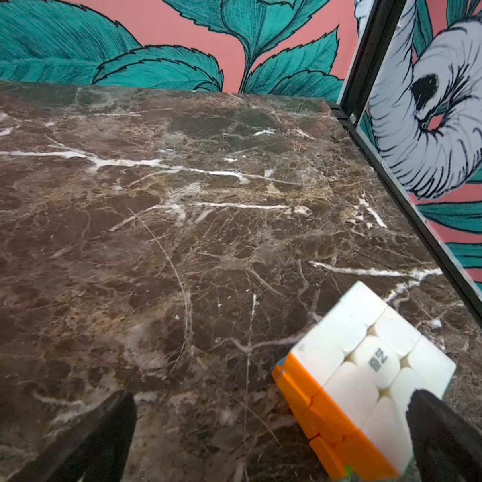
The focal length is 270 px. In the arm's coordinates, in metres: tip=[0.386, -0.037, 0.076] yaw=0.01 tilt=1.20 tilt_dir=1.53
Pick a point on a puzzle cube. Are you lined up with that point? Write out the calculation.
Puzzle cube: at (366, 366)
Going straight down, the gripper lands at: (253, 436)
Offset right in the picture ≈ 0.042 m
Offset up in the picture ≈ 0.017 m
Picture right, in the arm's axes = (cos(yaw), sin(yaw)) = (cos(0.01), sin(0.01)) = (1.000, 0.010)
Picture up, in the arm's axes = (-sin(yaw), cos(yaw)) = (-0.010, 1.000)
Move = offset right × picture right + offset up × picture up = 0.042 × (1.000, 0.010) + 0.017 × (-0.010, 1.000) = (0.042, 0.017) m
Target = tip + move = (0.386, -0.037) + (0.042, 0.017) = (0.428, -0.020) m
Length of the move = √(0.042² + 0.017²) = 0.045 m
Lined up (within 0.02 m)? 0.045 ≥ 0.02, so no
